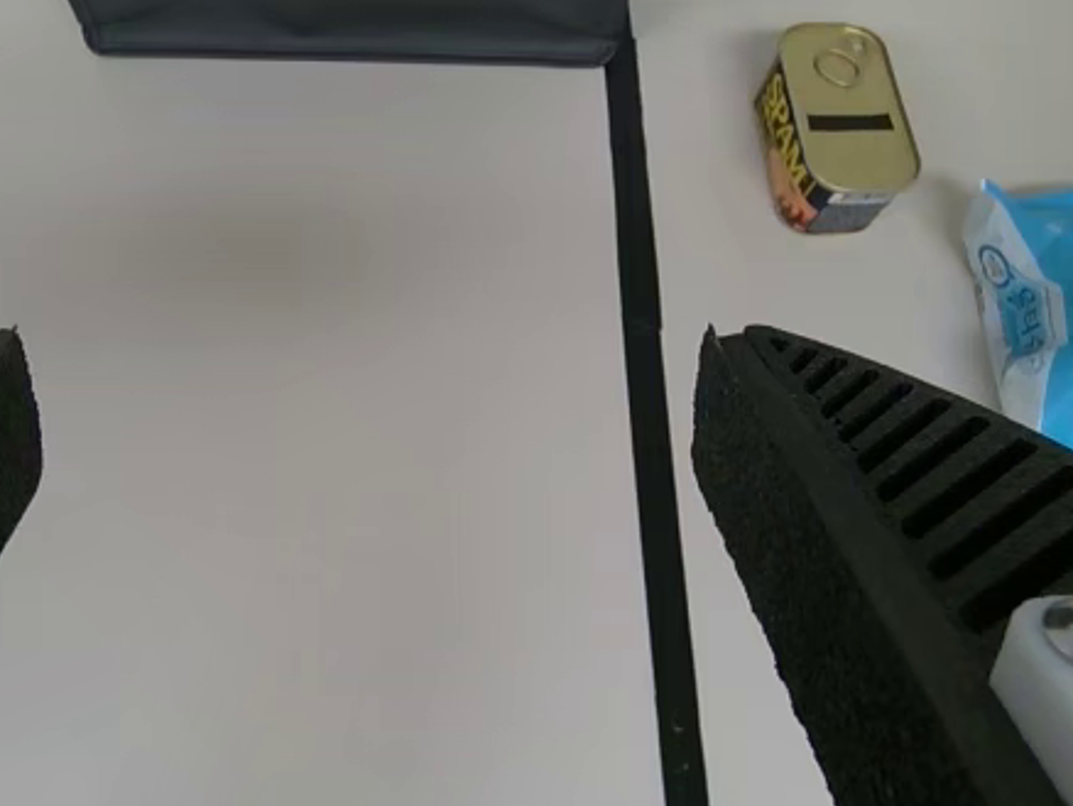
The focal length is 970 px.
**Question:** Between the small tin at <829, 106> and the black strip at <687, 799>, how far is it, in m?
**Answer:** 0.324 m

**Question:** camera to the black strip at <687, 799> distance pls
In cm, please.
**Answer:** 38.6 cm

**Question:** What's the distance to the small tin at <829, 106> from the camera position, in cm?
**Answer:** 47.4 cm

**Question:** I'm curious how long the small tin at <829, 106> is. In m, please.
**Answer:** 0.108 m

